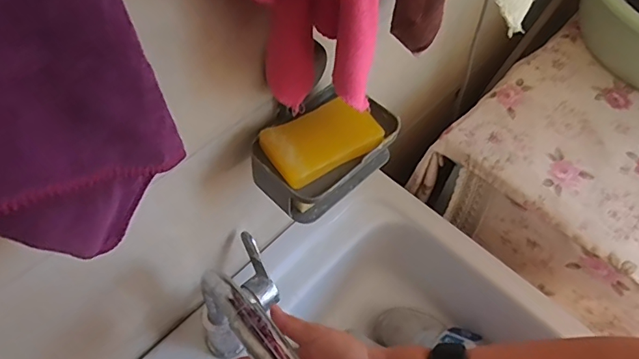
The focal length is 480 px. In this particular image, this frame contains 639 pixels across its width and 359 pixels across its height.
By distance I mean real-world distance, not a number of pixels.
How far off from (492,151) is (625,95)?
25.1 centimetres

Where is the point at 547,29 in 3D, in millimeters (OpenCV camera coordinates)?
(437, -288, 928)

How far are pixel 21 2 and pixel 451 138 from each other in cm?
57.1

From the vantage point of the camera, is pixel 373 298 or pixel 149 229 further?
pixel 373 298

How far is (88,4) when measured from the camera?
176 millimetres

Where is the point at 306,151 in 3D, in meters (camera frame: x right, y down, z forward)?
(-0.012, -0.025, 0.440)

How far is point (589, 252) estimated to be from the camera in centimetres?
57.8

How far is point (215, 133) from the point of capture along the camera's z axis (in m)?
0.433

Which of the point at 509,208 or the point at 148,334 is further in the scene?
the point at 509,208

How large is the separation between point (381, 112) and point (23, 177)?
1.157 ft

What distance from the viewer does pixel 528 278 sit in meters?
0.690

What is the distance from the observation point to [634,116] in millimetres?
692

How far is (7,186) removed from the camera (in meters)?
0.168

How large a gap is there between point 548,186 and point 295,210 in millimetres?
354

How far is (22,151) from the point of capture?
0.170 metres

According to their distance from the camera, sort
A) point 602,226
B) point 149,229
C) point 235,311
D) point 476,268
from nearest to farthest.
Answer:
point 235,311
point 149,229
point 602,226
point 476,268

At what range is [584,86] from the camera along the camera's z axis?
2.379ft

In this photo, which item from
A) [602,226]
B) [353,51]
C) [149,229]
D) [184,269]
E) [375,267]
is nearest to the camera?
[353,51]

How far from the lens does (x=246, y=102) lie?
427 millimetres

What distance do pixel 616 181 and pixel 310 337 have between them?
47.7 cm

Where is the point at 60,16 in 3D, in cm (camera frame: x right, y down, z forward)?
(-8.9, -5.6, 16.6)

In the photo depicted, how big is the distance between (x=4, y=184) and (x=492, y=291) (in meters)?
0.605

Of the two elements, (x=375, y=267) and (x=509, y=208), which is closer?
(x=509, y=208)
